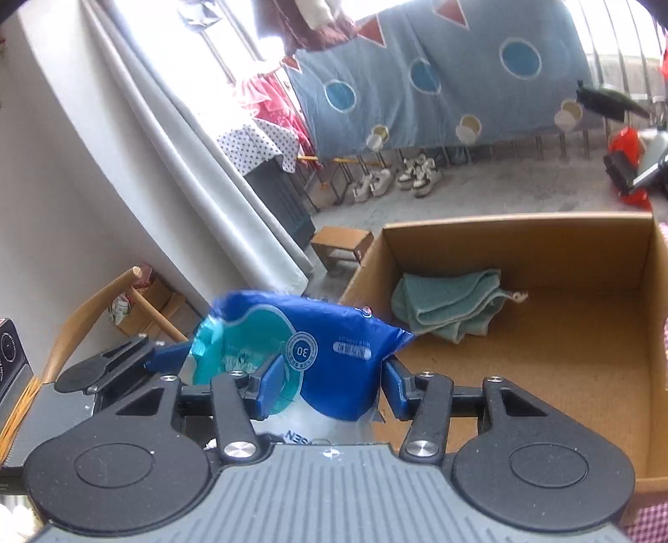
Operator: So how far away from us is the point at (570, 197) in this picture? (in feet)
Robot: 3.4 feet
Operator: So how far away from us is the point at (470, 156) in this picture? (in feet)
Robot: 5.1 feet
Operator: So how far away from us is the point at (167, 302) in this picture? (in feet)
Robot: 4.2 feet
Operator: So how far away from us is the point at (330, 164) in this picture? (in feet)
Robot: 6.8 feet
